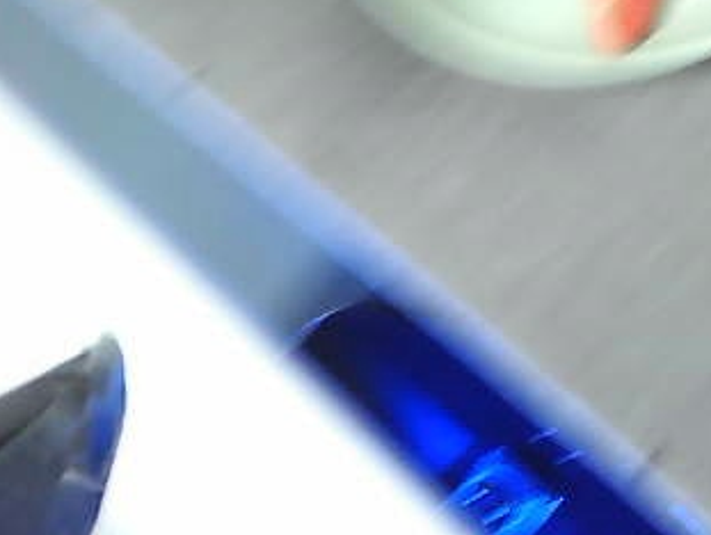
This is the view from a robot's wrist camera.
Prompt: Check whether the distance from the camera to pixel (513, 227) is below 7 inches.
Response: No.

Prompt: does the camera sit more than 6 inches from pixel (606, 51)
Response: Yes.

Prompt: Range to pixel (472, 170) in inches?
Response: 13.8

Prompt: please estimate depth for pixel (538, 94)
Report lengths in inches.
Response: 13.6

